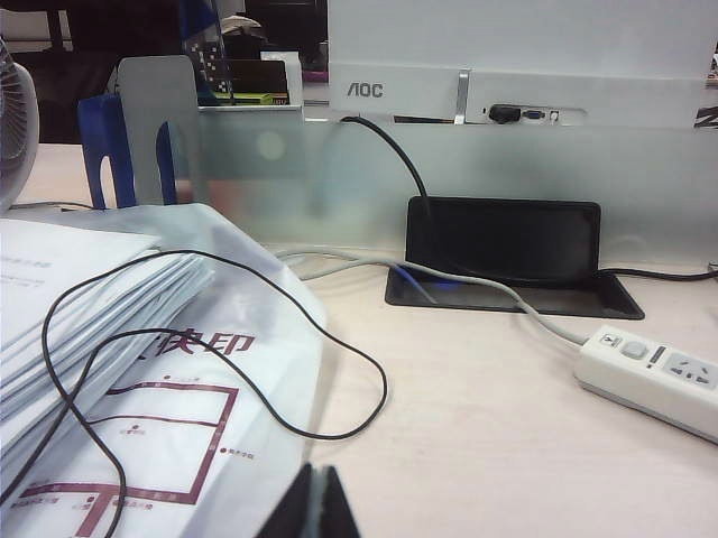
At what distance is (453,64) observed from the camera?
747mm

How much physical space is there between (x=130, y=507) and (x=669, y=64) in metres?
0.759

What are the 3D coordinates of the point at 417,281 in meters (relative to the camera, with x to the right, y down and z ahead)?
(0.057, 0.013, 0.586)

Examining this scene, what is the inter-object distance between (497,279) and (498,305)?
0.206ft

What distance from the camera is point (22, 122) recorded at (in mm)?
561

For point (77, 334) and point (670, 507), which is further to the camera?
point (77, 334)

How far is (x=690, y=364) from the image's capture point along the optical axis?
0.383 meters

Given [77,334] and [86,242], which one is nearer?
[77,334]

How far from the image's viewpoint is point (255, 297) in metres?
0.466

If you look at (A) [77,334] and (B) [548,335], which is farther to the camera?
(B) [548,335]

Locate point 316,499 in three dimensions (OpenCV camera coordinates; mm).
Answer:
(-9, 41, 91)

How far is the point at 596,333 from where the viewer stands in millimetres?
423

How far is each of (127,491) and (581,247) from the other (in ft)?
1.714

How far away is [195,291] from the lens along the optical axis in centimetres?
45.0

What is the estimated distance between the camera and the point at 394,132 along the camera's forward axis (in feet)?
1.990

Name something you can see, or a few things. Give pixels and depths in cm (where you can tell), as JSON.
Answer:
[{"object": "loose black wire", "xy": [343, 344]}, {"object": "grey button", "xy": [636, 351], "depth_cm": 39.7}, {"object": "black cable tray", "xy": [505, 252]}]

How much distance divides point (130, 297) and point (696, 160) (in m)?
0.603

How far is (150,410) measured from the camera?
0.341 m
